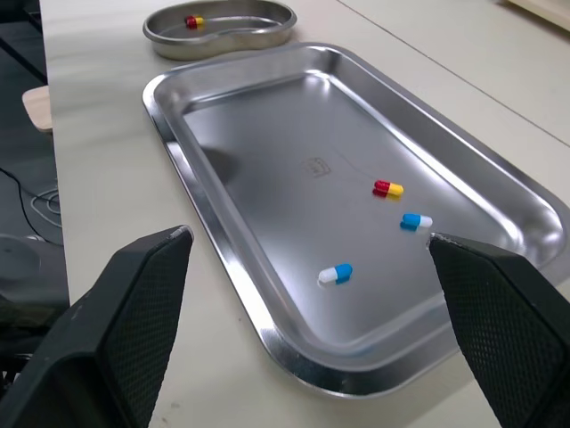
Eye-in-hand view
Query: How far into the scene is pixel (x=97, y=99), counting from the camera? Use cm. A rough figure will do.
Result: 33 cm
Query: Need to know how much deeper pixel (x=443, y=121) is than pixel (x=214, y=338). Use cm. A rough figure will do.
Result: 9 cm
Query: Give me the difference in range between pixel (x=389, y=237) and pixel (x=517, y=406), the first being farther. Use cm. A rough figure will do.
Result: 16 cm
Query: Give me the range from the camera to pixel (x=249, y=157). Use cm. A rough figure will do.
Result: 27 cm
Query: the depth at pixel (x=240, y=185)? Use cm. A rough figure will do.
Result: 25 cm
